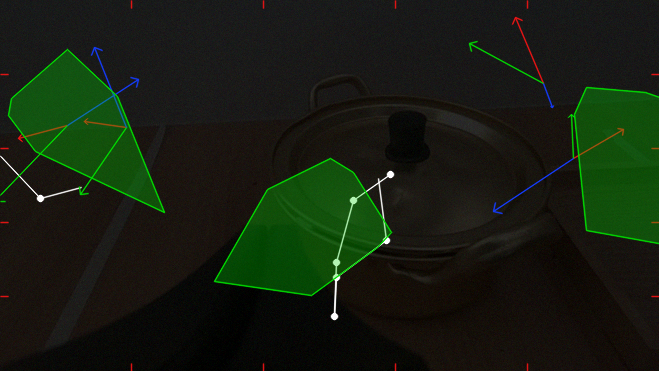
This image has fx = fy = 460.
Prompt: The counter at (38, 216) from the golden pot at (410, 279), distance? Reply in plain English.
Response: The segment joining the counter at (38, 216) and the golden pot at (410, 279) has a length of 30.8 cm.

